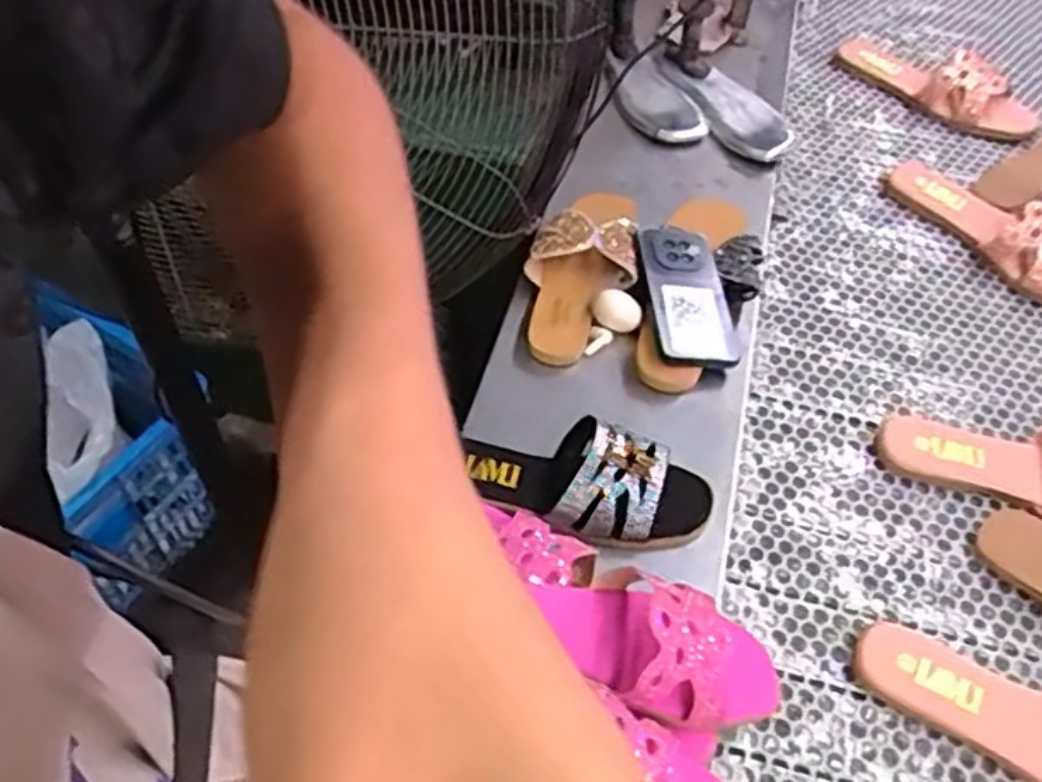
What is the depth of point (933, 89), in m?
1.081
